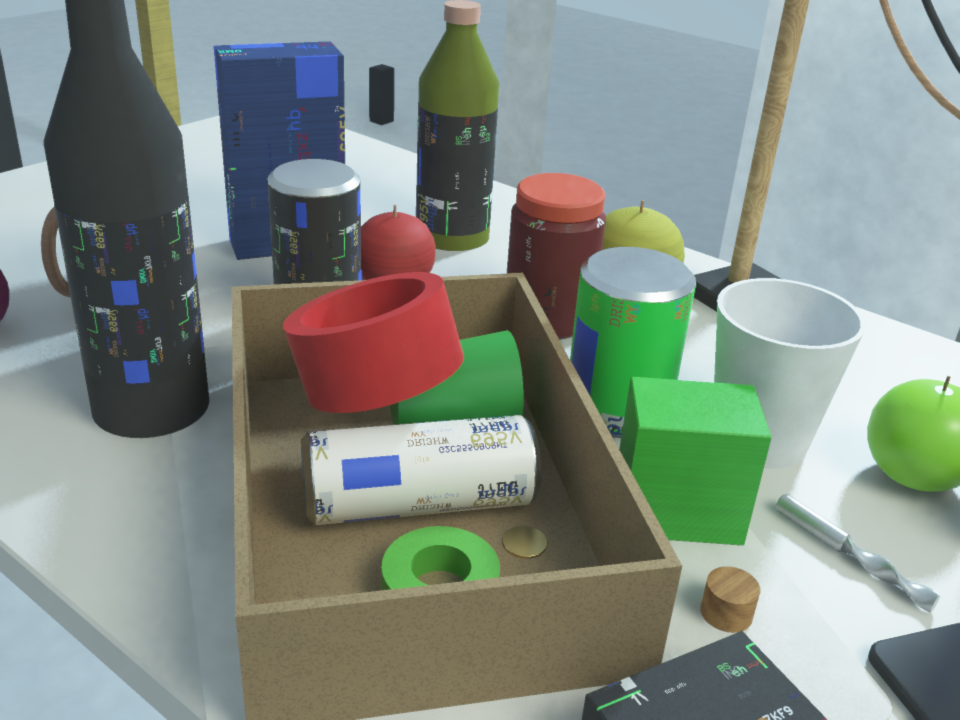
camera depth of pixel column 555, row 584 = 45.1 centimetres
the can located at column 315, row 222 distance to camera = 70.7 centimetres
the coin located at column 524, row 542 camera range = 57.4 centimetres
pixel column 365, row 44 z-depth = 465.6 centimetres
foreground pick, pixel column 746, row 427 vs pixel column 346, row 146 = pixel column 746, row 427
shallower of pixel column 703, row 266 and pixel column 348, row 597 = pixel column 348, row 597
